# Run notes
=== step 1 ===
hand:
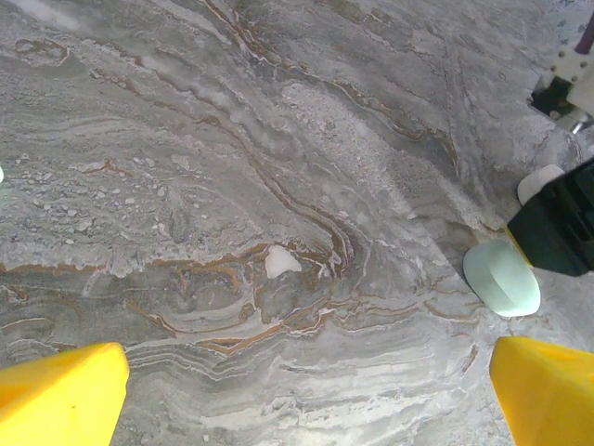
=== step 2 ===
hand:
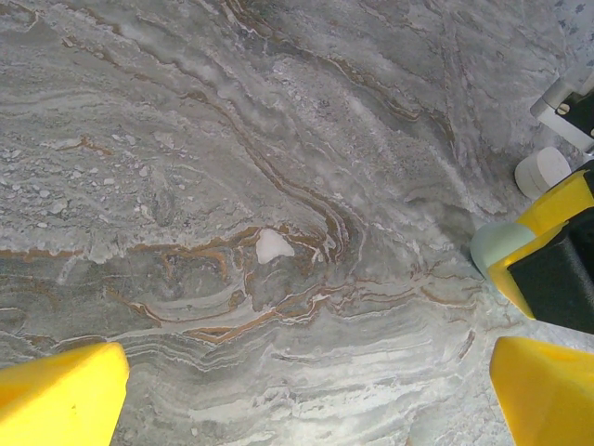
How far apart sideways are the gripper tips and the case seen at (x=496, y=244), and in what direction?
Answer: Right by 13.6 cm
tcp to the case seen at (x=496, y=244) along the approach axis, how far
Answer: Approx. 16.0 cm
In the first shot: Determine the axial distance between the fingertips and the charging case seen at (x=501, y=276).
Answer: Approx. 14.9 cm
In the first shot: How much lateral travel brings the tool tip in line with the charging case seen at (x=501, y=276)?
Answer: Right by 14.0 cm
